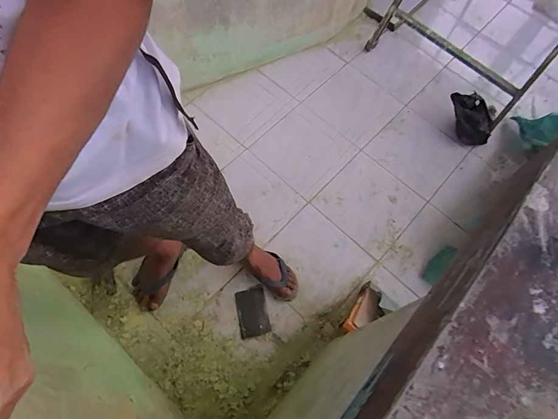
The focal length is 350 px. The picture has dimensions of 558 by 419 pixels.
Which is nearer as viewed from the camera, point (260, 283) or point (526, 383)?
point (526, 383)

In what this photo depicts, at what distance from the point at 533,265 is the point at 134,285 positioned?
40.91 inches

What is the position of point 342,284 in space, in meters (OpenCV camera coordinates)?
(0.197, 0.233, 1.098)

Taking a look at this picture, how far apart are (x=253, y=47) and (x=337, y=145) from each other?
0.475 metres

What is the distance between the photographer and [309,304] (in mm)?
1072

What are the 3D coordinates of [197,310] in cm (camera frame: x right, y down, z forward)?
(-24.4, 30.0, 105.5)

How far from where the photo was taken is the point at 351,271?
1114 millimetres

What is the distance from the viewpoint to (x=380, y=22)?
144.2cm

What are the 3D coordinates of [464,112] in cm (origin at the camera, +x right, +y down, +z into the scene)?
(60.6, -31.5, 115.5)

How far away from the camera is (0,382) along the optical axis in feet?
0.629

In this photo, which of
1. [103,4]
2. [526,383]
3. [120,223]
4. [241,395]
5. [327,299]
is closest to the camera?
[526,383]

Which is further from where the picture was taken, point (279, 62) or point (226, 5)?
point (279, 62)

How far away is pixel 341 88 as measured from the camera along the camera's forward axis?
54.69 inches

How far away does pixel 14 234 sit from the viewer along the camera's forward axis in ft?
0.726

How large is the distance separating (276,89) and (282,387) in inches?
41.72

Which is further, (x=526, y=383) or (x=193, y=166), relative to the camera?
(x=193, y=166)

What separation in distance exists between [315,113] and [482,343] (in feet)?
4.133

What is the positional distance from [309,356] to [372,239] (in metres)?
0.418

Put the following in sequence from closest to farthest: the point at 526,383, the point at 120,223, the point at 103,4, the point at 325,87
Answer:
the point at 526,383, the point at 103,4, the point at 120,223, the point at 325,87

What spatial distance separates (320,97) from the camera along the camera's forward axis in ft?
4.507

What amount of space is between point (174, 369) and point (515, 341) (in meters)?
0.982

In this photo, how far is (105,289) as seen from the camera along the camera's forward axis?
105.3 cm

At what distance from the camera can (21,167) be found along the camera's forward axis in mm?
220
